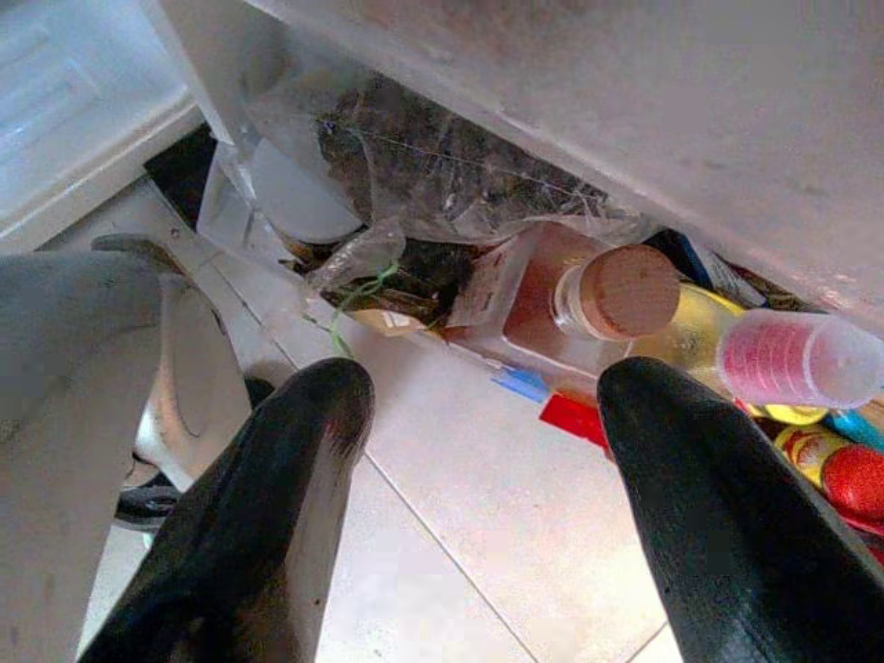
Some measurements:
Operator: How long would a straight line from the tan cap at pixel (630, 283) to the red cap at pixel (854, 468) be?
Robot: That's roughly 16.8 centimetres.
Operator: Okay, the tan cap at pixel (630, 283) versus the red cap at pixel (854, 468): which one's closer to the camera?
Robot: Closer: the tan cap
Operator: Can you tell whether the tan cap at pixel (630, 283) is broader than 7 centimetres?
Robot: No
